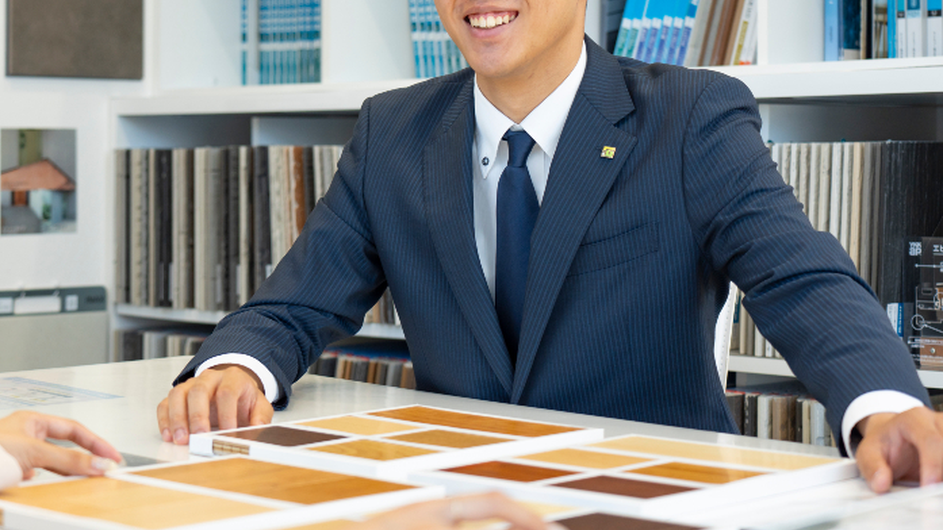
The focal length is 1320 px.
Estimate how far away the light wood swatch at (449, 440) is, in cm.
125.0
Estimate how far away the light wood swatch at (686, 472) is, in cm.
109.6
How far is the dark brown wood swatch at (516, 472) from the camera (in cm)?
110.4
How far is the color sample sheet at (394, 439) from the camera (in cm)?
125.1
